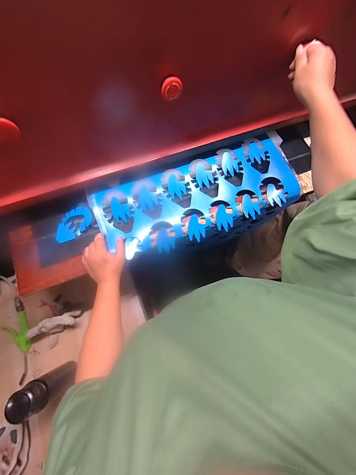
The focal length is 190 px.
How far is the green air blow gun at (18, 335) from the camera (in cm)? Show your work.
Edge pixels: (17, 296), (21, 385)
Real size ≈ 30.9 cm
Size in pixels = sqrt((21 - 17)^2 + (385 - 296)^2) = 89 px
Distance = focal length * real size / size in pixels = 190 * 30.9 / 89 = 66.0 cm
